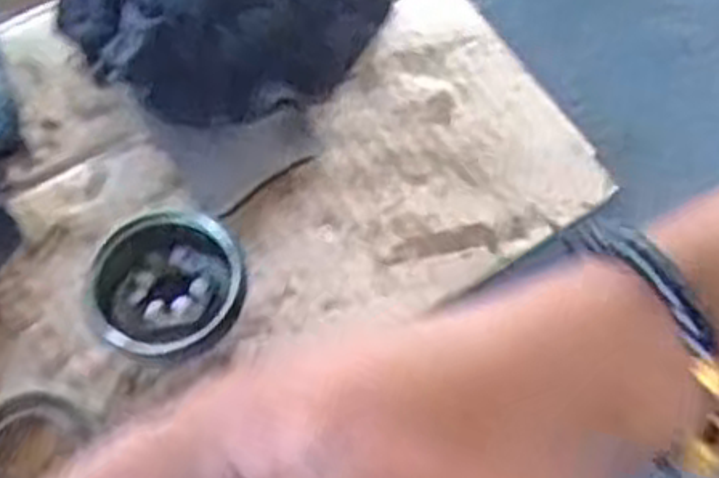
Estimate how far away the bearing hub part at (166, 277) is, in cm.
53.5
